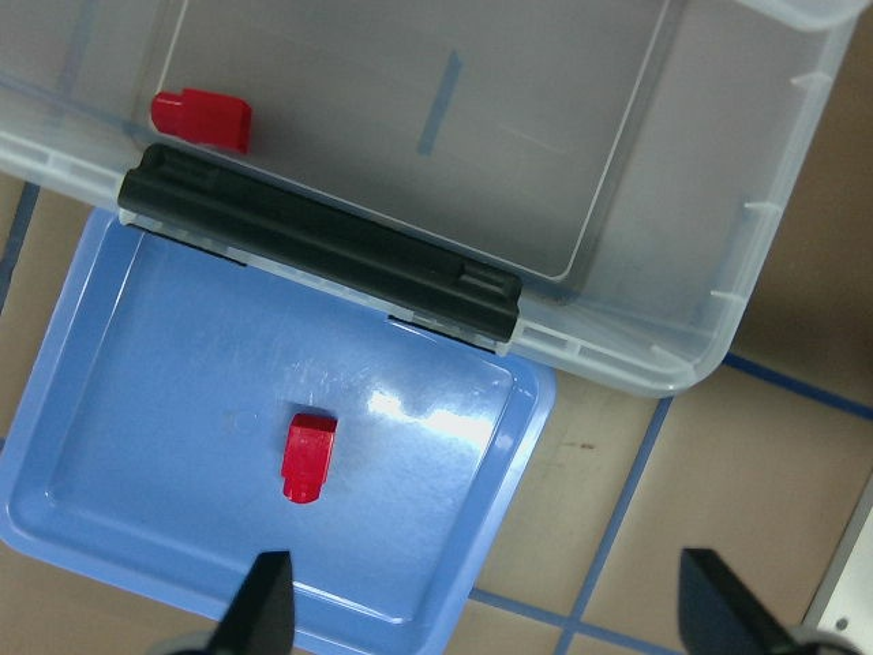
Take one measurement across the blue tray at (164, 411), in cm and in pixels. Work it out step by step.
Real size ≈ 33.5 cm
Opposite edges: (33, 372), (495, 535)
Size in pixels = √((495 − 33)² + (535 − 372)²) = 490 px
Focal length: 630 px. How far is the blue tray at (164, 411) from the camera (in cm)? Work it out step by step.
Distance = focal length × real size ÷ size in pixels = 630 × 33.5 ÷ 490 = 43.1 cm
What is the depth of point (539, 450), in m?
0.479
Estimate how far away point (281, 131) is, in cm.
42.9
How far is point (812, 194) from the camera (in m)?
0.473
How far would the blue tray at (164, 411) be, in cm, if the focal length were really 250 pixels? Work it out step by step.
Distance = focal length × real size ÷ size in pixels = 250 × 33.5 ÷ 490 = 17.1 cm
